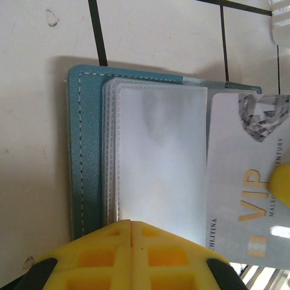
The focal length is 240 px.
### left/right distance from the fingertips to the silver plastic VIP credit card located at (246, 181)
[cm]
right by 6.0 cm

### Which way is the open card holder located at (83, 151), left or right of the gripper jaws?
left

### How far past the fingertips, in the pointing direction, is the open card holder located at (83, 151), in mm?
6 mm

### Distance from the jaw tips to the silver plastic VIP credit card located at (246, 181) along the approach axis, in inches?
1.2 in

